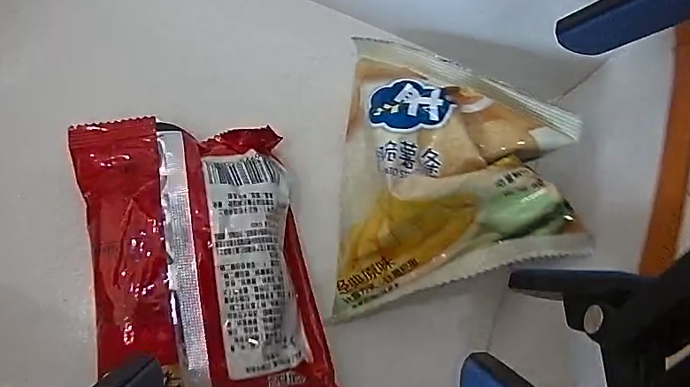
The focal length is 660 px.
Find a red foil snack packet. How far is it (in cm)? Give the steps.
Position in the image: (198, 259)
Edges: (93, 287), (301, 251)
Size in the image = √((301 − 93)² + (287 − 251)²) = 211 px
Physical size ≈ 7.8 cm
Distance = focal length × physical size / size in the image = 660 × 7.8 / 211 = 24.4 cm
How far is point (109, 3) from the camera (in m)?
0.268
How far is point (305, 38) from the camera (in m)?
0.280
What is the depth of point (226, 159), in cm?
24.2
